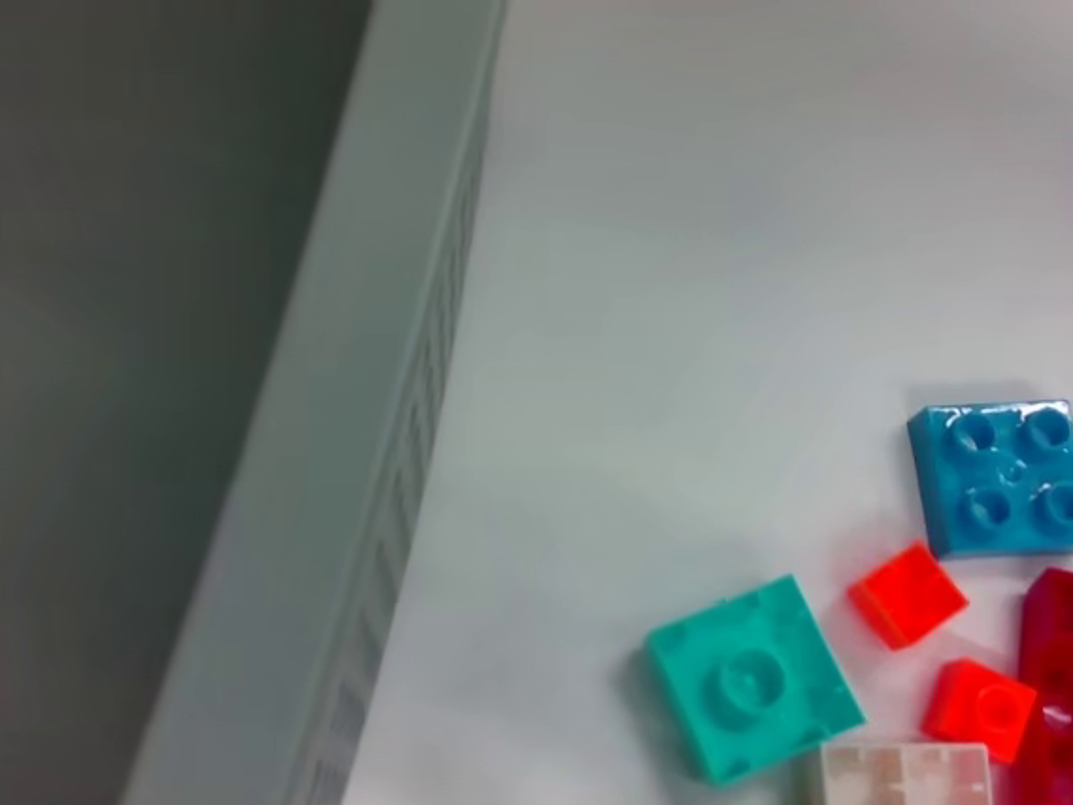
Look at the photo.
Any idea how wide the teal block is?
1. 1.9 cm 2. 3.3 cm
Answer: 2.
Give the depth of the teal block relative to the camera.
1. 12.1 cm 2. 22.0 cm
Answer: 2.
